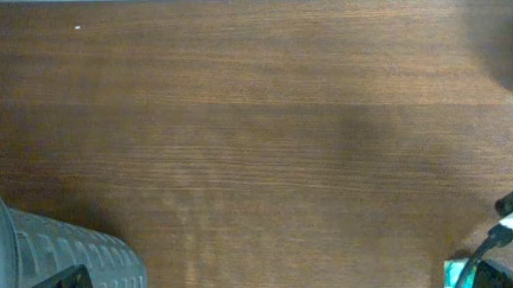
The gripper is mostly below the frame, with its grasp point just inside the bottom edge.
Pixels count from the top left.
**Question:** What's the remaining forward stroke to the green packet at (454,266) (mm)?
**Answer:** 242 mm from the fingertips.

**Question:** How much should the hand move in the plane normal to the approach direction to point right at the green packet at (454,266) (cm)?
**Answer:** You'd move 18.1 cm to the right and 22.1 cm down.

